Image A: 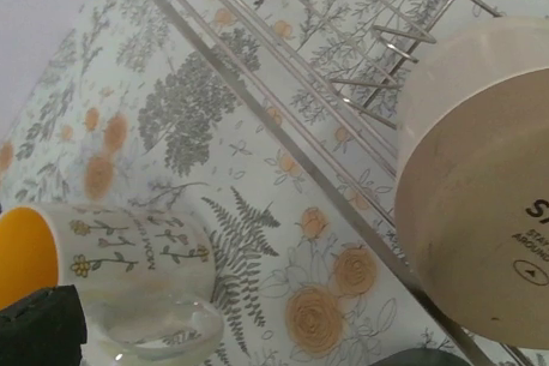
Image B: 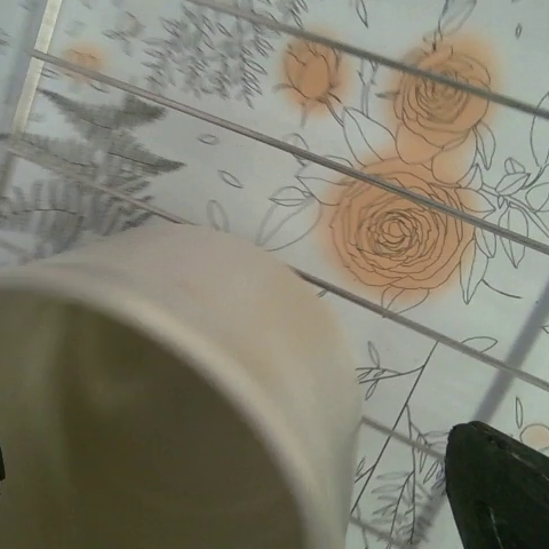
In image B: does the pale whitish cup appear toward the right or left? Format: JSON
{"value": "left"}
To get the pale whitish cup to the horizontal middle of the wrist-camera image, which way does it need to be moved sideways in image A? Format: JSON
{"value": "left"}
